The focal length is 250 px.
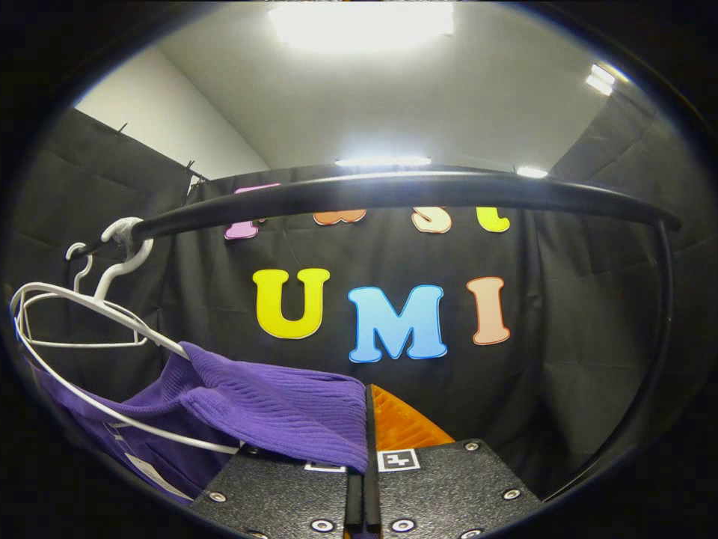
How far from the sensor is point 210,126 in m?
1.781

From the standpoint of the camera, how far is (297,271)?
944 millimetres

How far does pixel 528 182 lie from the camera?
0.080 metres

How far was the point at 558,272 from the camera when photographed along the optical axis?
713 mm

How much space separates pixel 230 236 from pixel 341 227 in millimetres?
532

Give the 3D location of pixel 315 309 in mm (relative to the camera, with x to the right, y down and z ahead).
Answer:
(-166, 171, 886)

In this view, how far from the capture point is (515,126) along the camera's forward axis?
1.765m

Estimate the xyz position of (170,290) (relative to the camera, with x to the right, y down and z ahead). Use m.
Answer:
(-0.937, 0.108, 0.918)

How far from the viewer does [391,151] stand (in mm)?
2580

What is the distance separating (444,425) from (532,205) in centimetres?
99.1

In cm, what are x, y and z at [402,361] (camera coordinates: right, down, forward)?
(15.5, 37.8, 80.0)

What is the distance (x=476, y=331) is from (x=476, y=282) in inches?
8.57

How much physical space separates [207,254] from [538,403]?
64.08 inches

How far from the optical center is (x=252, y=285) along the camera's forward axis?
3.043 ft

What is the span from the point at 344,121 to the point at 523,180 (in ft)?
8.868

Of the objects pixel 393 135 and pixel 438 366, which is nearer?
pixel 438 366

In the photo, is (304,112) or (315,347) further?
(304,112)

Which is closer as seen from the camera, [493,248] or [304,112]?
[493,248]

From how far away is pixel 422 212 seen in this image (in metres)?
0.993

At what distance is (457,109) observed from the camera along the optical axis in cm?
177.4

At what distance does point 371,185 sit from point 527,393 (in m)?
1.098

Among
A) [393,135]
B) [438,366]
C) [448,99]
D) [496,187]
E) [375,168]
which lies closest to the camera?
[496,187]

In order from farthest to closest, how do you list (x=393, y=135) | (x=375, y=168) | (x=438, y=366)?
(x=393, y=135) → (x=375, y=168) → (x=438, y=366)
